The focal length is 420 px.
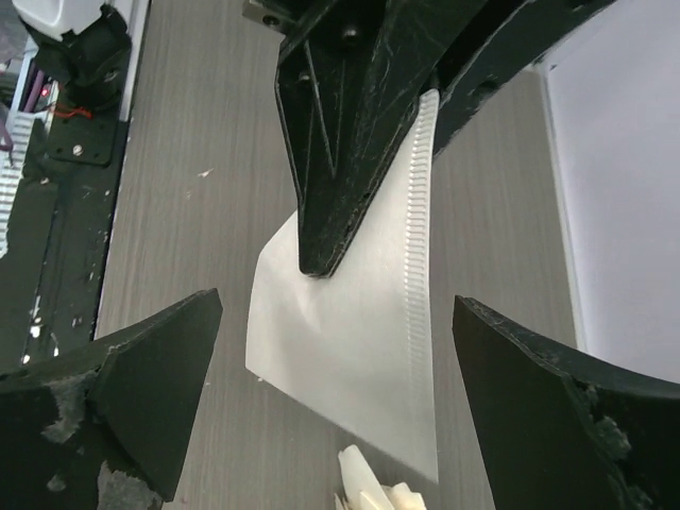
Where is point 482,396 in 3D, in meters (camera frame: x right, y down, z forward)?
(0.040, 0.041, 0.118)

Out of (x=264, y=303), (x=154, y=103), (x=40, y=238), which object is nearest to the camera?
(x=264, y=303)

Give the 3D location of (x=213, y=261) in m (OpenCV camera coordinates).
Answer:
(-0.164, 0.009, 0.530)

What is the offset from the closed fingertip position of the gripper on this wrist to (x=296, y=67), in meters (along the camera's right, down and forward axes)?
(-0.014, -0.087, 0.002)

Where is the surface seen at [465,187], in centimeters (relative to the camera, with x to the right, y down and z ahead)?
(20.5, -11.1, 68.7)

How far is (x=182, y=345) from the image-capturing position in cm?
11.7

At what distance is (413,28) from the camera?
0.348ft

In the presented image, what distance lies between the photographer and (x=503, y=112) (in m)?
0.759

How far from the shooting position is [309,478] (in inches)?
19.63

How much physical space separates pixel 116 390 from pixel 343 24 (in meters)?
0.118

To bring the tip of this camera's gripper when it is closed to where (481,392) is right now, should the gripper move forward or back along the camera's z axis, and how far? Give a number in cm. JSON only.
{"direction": "back", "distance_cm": 3.0}

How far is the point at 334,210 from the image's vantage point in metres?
0.139

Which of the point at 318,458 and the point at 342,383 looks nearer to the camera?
the point at 342,383

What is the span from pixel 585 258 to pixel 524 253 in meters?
0.122

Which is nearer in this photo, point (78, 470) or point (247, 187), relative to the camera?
point (78, 470)

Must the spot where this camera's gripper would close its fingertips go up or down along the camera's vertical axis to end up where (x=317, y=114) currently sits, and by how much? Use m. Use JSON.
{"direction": "up", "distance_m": 0.065}

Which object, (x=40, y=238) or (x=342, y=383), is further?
(x=40, y=238)

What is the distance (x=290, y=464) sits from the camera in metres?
0.497

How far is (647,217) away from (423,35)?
673mm

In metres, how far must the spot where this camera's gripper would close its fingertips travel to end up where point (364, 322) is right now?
0.015

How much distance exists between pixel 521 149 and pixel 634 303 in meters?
0.316

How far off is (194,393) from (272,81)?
58.5 centimetres

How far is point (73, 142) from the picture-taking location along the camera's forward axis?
50.7cm

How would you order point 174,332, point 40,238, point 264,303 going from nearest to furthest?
point 174,332
point 264,303
point 40,238

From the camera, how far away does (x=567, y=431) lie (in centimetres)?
7.5

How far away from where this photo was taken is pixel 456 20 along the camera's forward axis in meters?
0.105

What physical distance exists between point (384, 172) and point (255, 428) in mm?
447
